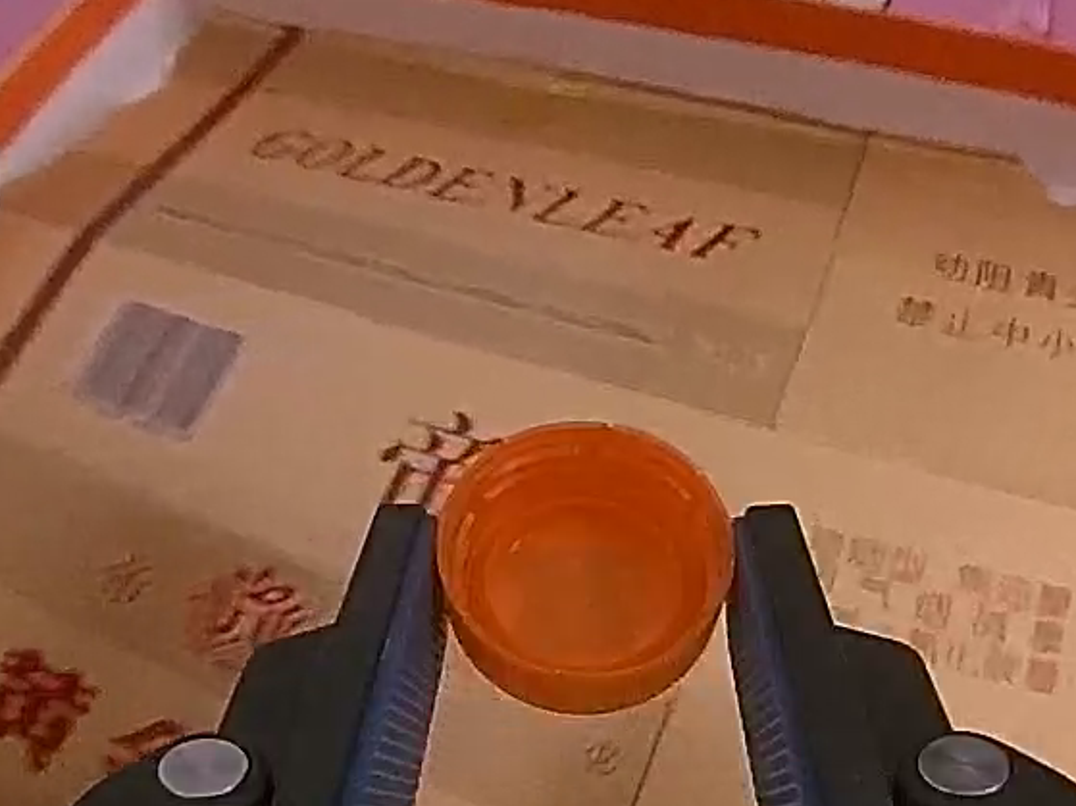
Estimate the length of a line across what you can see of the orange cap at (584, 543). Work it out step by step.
Physical size ≈ 3.1 cm
Opposite edges: (584, 422), (584, 716)
Apparent size = 716 - 422 = 294 px
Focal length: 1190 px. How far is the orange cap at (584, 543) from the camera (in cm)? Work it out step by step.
Distance from the camera = focal length * physical size / apparent size = 1190 * 3.1 / 294 = 12.5 cm
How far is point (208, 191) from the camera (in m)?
0.259
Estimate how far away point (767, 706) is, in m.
0.089
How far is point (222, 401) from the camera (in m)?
0.215
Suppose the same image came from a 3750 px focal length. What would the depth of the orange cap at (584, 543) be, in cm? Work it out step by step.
Distance from the camera = focal length * physical size / apparent size = 3750 * 3.1 / 294 = 39.5 cm
